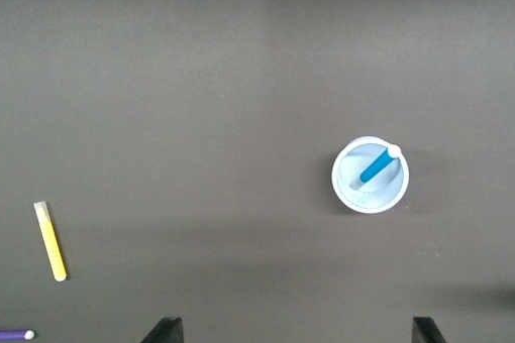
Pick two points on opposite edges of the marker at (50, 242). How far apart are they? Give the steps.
Real size ≈ 13.0 cm
Endpoints: (39, 202), (61, 280)
Size in pixels = √((61 − 39)² + (280 − 202)²) = 81 px
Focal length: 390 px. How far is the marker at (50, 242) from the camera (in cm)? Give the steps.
Depth = focal length × real size ÷ size in pixels = 390 × 13.0 ÷ 81 = 62.6 cm
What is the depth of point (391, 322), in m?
0.609
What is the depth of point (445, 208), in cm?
56.5
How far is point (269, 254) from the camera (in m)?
0.601
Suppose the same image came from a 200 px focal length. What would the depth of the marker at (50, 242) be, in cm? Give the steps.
Depth = focal length × real size ÷ size in pixels = 200 × 13.0 ÷ 81 = 32.1 cm
